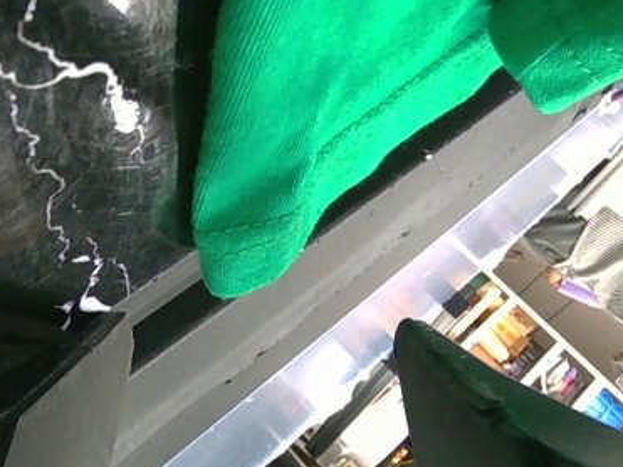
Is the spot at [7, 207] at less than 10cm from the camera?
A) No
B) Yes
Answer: B
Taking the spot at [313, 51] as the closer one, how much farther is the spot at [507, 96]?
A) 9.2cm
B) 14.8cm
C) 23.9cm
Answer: B
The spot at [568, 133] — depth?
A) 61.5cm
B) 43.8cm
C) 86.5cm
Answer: B
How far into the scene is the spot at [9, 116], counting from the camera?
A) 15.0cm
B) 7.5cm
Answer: B
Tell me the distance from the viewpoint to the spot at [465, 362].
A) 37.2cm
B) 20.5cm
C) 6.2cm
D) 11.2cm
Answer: D
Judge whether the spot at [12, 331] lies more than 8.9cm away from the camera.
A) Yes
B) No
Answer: A
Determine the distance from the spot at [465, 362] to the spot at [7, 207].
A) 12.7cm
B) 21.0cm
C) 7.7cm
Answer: C
